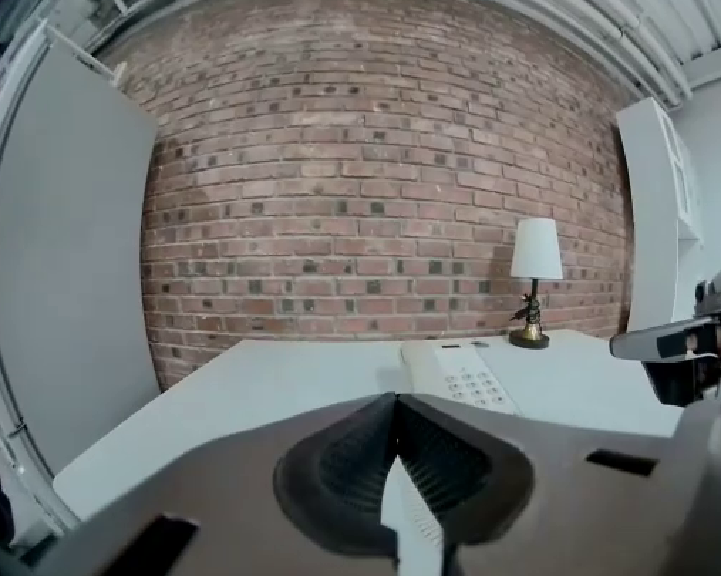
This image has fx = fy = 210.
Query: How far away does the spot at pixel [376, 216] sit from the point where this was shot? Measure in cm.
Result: Depth: 60.4cm.
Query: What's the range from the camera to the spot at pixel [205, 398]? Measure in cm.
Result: Approximately 32.5cm.
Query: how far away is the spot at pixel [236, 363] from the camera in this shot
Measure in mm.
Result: Approximately 477mm.
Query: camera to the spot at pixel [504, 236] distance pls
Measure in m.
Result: The depth is 0.607m.
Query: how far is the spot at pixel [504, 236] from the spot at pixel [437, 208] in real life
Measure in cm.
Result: approx 25.5cm
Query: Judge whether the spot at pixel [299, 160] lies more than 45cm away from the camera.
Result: Yes
